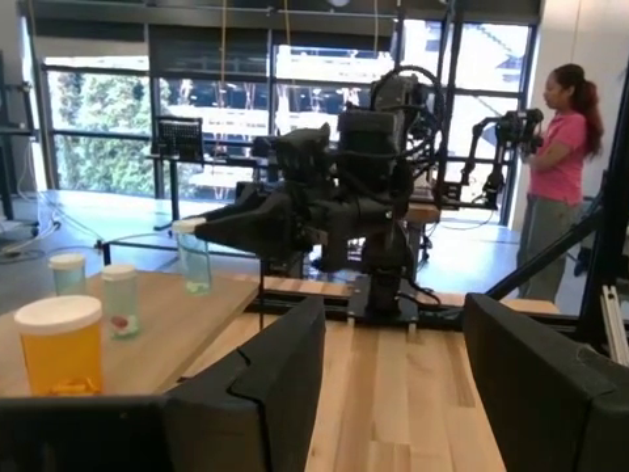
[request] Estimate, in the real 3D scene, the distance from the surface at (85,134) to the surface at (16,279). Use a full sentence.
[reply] The surface at (16,279) lies at a distance from the surface at (85,134) of about 2.01 m.
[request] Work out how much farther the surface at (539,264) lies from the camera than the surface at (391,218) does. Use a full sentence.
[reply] The depth gap between the surface at (391,218) and the farther surface at (539,264) is 0.24 m.
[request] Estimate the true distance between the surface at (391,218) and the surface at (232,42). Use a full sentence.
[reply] The real-world distance between the surface at (391,218) and the surface at (232,42) is approximately 4.07 m.
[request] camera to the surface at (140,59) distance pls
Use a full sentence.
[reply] Relative to the camera, the surface at (140,59) sits at a depth of 4.16 m.
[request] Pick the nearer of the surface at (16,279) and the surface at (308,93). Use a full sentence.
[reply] Between the surface at (308,93) and the surface at (16,279), the nearer to the camera turns out to be the surface at (16,279).
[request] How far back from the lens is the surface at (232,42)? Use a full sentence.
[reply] The range from the camera to the surface at (232,42) is 4.01 m.
